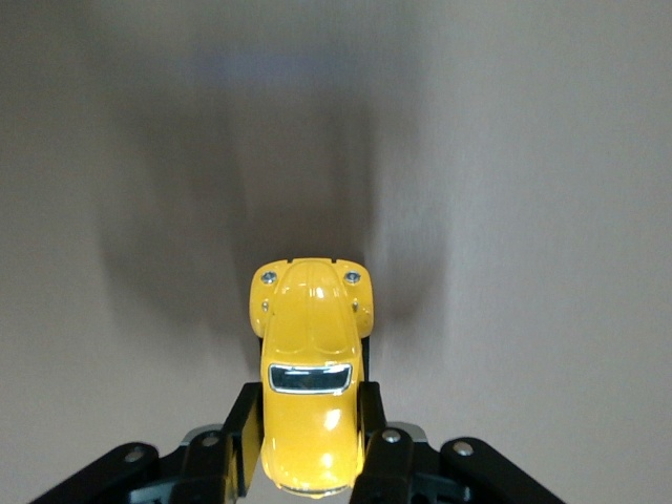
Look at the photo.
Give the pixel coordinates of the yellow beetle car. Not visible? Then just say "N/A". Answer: (308, 372)
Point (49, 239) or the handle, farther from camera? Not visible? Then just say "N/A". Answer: N/A
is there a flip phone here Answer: no
